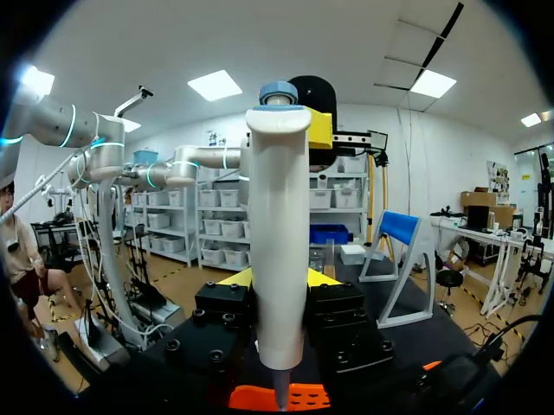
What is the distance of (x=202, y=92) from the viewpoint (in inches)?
83.44

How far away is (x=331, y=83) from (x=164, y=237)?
12.412 feet

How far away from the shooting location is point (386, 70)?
1520mm

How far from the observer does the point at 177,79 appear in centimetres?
174.1

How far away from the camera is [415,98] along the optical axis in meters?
1.936

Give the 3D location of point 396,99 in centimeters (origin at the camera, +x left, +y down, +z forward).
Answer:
(-183.1, -162.0, 213.8)

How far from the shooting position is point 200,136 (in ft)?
10.141

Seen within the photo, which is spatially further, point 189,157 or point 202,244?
point 202,244

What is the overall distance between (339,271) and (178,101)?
3139 mm

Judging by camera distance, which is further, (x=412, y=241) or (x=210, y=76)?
(x=210, y=76)

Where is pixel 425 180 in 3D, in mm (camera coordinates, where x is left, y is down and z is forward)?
(-2361, -351, 2279)

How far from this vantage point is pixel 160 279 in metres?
1.930

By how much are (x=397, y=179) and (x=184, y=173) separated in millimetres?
2793

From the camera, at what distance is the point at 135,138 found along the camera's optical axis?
3.406m

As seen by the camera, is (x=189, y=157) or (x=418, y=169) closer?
(x=189, y=157)

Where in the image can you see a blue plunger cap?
(279, 89)

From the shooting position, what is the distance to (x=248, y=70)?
1.812 meters

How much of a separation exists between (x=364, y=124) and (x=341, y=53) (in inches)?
52.29
